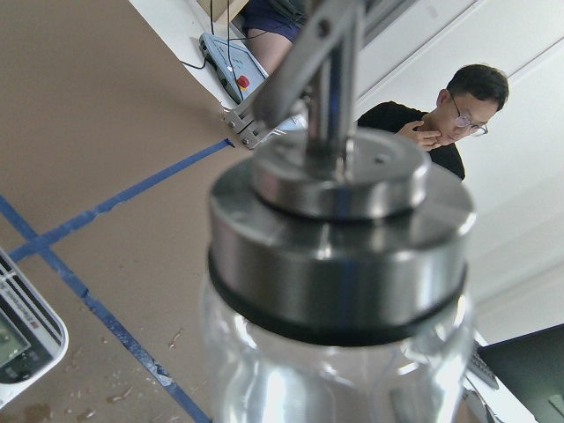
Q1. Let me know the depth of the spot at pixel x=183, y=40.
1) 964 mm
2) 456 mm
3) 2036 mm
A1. 1) 964 mm

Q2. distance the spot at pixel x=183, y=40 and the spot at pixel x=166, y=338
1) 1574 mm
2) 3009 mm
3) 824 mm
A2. 3) 824 mm

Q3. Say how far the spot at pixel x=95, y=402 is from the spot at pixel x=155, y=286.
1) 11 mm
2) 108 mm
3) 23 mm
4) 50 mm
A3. 2) 108 mm

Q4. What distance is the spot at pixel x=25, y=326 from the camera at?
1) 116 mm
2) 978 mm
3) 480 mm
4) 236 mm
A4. 4) 236 mm

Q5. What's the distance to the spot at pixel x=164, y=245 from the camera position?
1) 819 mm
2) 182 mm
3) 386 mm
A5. 3) 386 mm

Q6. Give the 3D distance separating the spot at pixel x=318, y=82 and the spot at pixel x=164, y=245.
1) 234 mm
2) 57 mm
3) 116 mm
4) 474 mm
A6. 1) 234 mm

